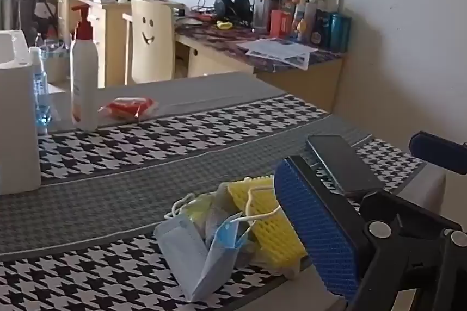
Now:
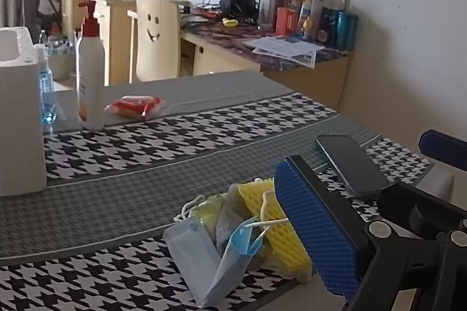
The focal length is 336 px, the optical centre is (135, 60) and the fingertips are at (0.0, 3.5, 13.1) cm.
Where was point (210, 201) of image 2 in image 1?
[200, 199]
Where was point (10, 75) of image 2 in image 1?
[5, 77]
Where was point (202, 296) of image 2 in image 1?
[191, 291]
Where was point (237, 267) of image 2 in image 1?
[223, 262]
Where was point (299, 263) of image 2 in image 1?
[285, 259]
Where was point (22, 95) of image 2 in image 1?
[17, 97]
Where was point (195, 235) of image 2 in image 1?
[184, 232]
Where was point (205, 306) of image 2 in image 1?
[194, 300]
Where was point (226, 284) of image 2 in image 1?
[214, 279]
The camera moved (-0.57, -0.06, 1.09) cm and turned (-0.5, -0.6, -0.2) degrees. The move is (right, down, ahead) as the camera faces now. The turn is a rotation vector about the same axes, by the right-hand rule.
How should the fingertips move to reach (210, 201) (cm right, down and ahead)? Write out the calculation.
In image 1: (200, 199)
Lens distortion: too large to triangulate
Depth ≈ 30.5 cm
Right of the camera ≈ 7.4 cm
Down from the camera ≈ 13.9 cm
From the fingertips = (right, down, depth) - fingertips = (7.4, 13.9, 30.5) - (0.0, 3.5, 13.1) = (7.4, 10.4, 17.4) cm
Between the fingers? no
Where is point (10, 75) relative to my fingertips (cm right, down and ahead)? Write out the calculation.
In image 1: (5, 77)
Lens distortion: small
With the camera's turn undone = (5, 77) rotated by (0.5, 0.6, 0.2) degrees = (9, 74)
Parallax in x = 9 - 10 = -1 px, too small to triangulate
Depth ≈ 30.0 cm
Right of the camera ≈ -11.7 cm
Down from the camera ≈ 1.4 cm
From the fingertips = (right, down, depth) - fingertips = (-11.7, 1.4, 30.0) - (0.0, 3.5, 13.1) = (-11.7, -2.1, 16.9) cm
Between the fingers? no
